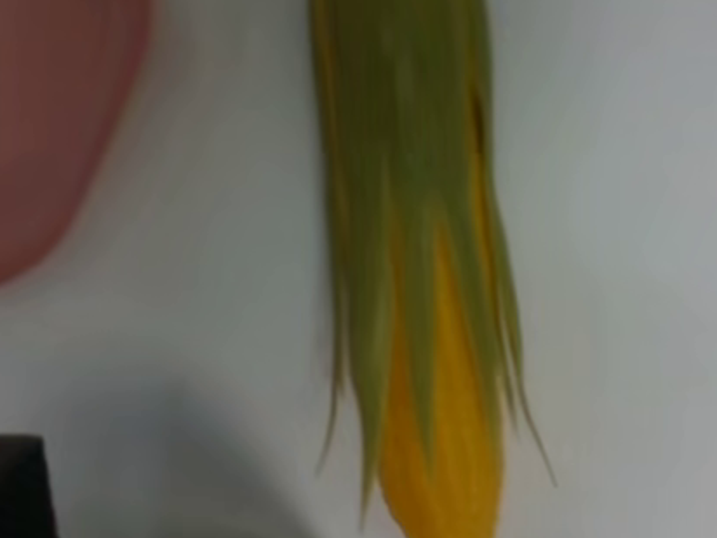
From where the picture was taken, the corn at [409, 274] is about 26.8 cm away.
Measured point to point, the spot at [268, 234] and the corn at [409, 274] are 5.9 cm apart.
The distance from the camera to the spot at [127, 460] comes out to 31.9 cm.
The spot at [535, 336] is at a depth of 29.5 cm.
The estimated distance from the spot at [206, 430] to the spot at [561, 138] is 13.5 cm.
